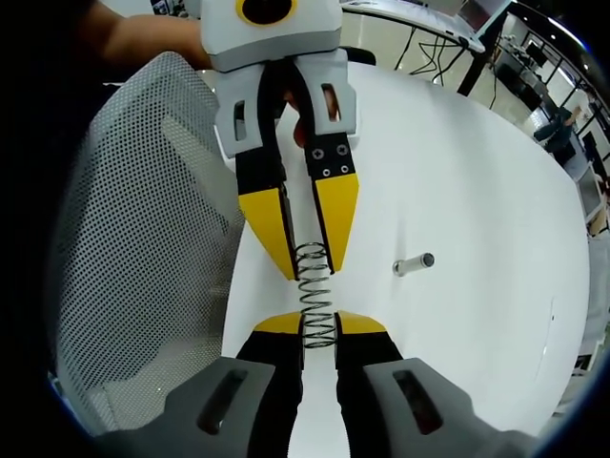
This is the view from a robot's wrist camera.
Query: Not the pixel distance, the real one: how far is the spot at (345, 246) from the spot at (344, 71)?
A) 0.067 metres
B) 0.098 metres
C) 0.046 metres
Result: B
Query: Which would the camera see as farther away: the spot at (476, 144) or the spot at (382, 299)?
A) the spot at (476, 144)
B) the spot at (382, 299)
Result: A
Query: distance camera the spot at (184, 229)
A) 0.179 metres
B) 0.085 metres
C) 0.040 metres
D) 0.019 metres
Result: A
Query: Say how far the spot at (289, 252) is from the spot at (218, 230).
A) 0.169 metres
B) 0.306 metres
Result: A
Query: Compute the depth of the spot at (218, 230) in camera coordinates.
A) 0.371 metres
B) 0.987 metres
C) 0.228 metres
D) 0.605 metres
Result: C
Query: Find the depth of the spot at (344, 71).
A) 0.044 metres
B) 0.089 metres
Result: B
